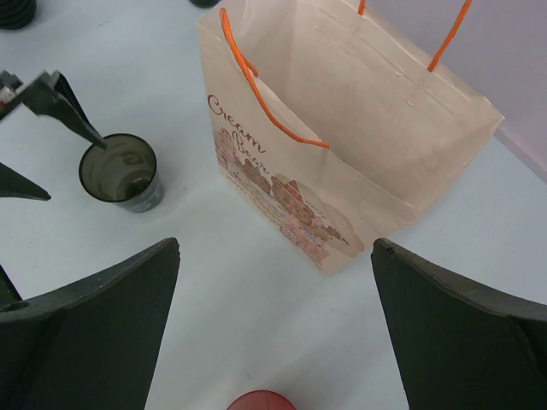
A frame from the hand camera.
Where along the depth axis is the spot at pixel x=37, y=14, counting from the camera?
55.7 centimeters
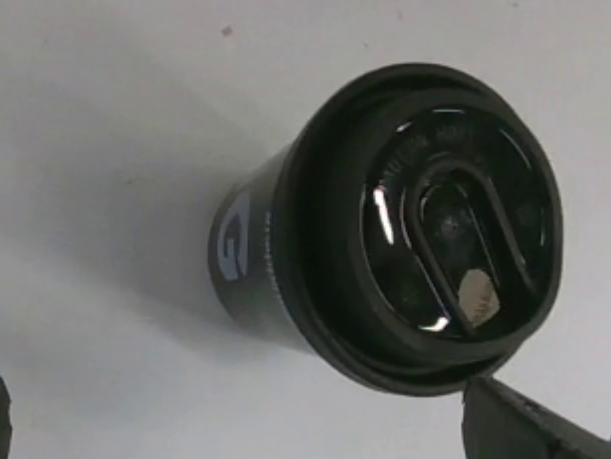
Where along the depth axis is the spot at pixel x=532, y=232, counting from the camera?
21.9 centimeters
